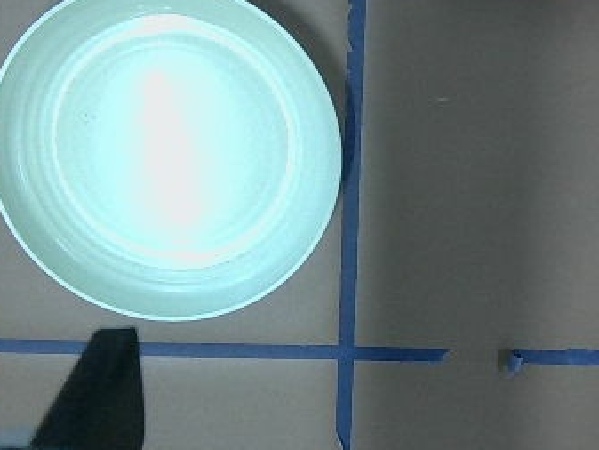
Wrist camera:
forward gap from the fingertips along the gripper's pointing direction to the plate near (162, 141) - 31.4cm.
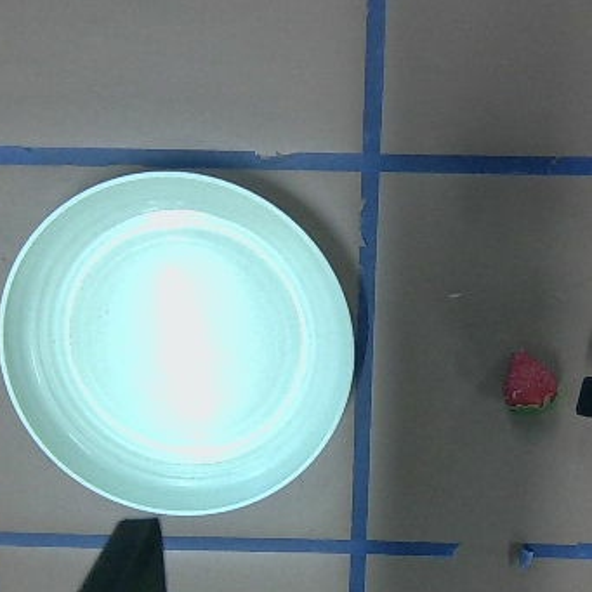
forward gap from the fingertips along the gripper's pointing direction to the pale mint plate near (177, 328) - 30.5cm.
